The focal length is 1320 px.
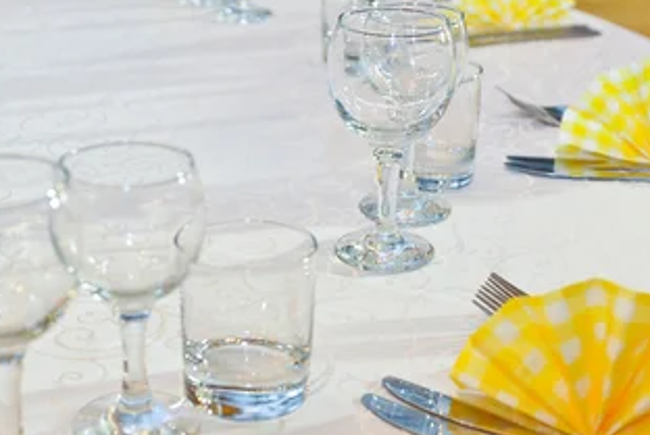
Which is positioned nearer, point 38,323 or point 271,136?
point 38,323

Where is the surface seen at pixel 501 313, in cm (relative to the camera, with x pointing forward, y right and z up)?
(78, 10, -6)

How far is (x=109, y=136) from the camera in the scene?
1.24m

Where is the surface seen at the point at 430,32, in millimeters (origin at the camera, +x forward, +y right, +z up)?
(917, 73, 128)

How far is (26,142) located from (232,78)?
0.27 m

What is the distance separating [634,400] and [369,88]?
0.32 m

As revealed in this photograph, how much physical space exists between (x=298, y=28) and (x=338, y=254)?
0.68 m

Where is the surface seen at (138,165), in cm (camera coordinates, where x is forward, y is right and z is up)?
(73, -10, 3)

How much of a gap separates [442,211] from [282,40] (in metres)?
0.56

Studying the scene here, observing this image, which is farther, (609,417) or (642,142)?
(642,142)

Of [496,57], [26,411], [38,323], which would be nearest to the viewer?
[38,323]

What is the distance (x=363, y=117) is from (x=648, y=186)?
0.30 m

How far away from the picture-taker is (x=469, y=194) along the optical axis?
110 centimetres

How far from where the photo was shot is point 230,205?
1070mm

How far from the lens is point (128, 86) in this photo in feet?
4.55

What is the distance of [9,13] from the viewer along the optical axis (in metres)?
1.67

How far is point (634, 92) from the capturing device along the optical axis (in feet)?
3.79

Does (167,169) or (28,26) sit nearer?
(167,169)

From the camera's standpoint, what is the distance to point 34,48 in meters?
1.52

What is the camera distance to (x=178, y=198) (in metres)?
0.69

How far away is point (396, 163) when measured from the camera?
0.97 m

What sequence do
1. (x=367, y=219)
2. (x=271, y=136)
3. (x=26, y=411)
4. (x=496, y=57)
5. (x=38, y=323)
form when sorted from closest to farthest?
(x=38, y=323)
(x=26, y=411)
(x=367, y=219)
(x=271, y=136)
(x=496, y=57)

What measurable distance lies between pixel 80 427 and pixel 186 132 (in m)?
0.54
